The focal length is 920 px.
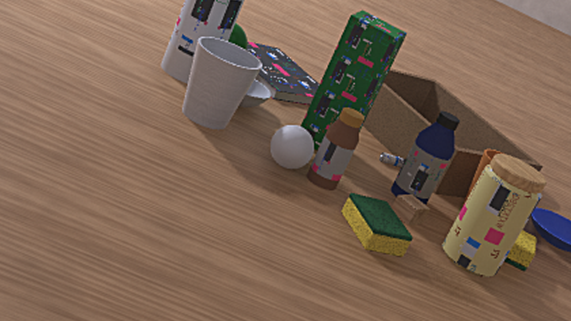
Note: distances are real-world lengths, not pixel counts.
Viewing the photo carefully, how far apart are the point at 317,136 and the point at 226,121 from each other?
0.474ft

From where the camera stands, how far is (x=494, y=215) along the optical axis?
1097 millimetres

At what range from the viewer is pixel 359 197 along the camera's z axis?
3.685 feet

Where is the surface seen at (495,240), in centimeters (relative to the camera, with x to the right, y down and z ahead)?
(25.8, 9.7, 110.6)

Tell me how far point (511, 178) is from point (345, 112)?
22.4 cm

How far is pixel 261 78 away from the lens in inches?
57.02

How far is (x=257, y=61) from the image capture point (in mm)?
1221

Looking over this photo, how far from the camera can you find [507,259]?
3.975 ft

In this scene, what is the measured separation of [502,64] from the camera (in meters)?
2.487

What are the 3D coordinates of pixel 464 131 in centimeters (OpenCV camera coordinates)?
(30.7, -5.1, 156.0)

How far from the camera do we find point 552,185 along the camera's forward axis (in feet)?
5.377

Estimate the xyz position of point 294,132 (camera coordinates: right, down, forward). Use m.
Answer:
(0.012, -0.035, 1.166)

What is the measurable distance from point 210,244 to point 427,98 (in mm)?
807

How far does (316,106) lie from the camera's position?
128.3 cm

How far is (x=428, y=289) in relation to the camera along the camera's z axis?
1044 millimetres
